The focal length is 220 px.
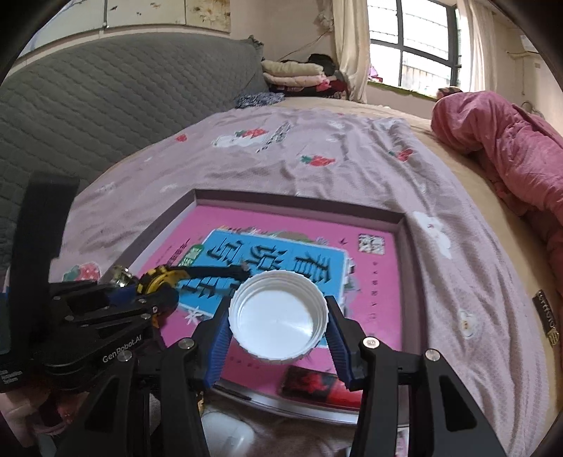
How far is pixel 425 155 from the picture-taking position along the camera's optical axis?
1.301 feet

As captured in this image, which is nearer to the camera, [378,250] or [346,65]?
[378,250]

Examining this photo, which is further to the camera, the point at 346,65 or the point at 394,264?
the point at 346,65

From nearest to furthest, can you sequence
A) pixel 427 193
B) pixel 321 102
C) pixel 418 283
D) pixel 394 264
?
1. pixel 418 283
2. pixel 394 264
3. pixel 427 193
4. pixel 321 102

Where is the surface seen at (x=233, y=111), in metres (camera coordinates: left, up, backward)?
(0.215, 0.619, -0.842)

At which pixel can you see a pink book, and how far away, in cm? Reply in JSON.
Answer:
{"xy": [373, 281], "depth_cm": 19.7}

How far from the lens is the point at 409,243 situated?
0.203 m

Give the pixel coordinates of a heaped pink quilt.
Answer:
[510,148]

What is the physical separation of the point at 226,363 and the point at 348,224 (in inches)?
8.27

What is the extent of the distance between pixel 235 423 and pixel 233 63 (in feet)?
5.275

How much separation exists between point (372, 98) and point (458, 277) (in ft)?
9.143

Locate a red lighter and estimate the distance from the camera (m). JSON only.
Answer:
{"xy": [317, 385], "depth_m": 0.121}

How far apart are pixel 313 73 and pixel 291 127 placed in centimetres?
129.7

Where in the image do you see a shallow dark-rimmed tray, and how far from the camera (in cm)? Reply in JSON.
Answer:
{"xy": [299, 201], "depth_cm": 27.1}

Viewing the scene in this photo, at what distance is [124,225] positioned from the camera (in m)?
0.288

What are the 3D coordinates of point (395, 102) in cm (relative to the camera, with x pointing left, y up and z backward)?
(-144.3, 179.1, -195.4)

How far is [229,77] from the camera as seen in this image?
1.004 m

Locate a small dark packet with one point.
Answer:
[545,316]

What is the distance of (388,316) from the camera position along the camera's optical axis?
0.166m

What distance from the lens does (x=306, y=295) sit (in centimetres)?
11.4

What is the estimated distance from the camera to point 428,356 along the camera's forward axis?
61 millimetres

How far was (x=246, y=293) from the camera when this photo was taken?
0.114 m

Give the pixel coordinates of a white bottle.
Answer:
(225, 432)
